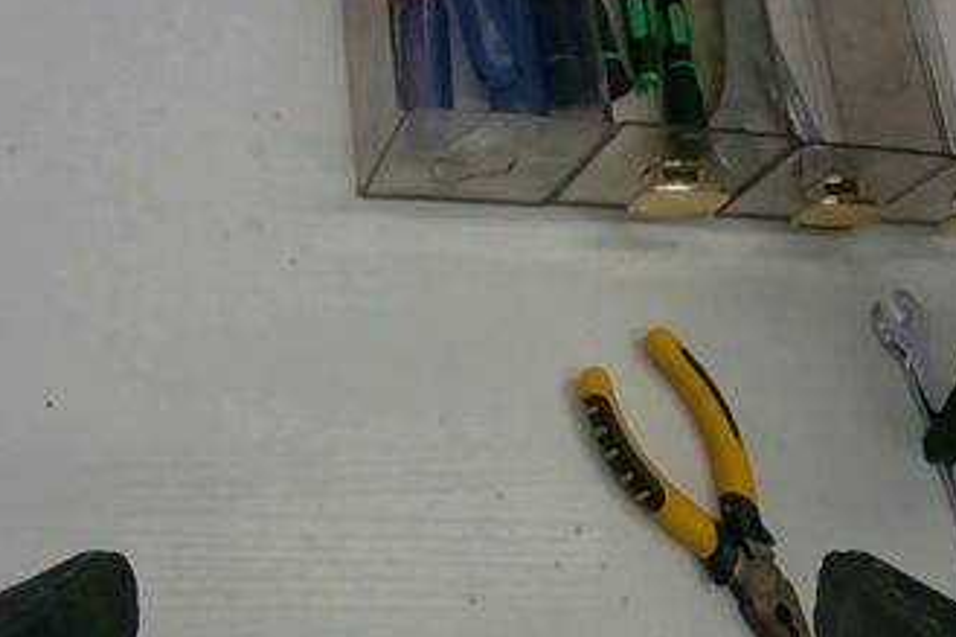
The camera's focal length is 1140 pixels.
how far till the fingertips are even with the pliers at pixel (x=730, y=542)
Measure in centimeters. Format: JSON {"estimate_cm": 16.5}
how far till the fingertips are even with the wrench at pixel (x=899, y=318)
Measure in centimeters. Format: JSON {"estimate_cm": 28.5}
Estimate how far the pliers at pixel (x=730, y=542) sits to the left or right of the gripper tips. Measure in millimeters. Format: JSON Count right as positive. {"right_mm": 88}
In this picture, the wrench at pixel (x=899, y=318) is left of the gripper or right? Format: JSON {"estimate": "right"}
